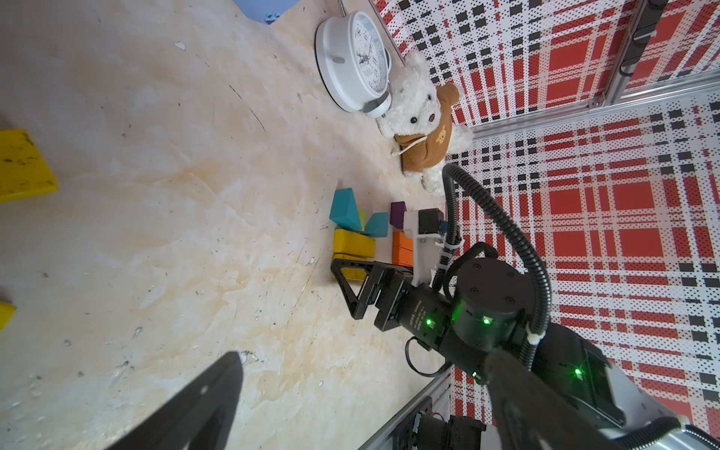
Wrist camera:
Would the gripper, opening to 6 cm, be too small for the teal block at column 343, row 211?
no
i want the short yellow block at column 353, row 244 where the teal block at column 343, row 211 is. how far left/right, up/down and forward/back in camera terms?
left: 1.2 cm, up: 4.3 cm, back: 2.9 cm
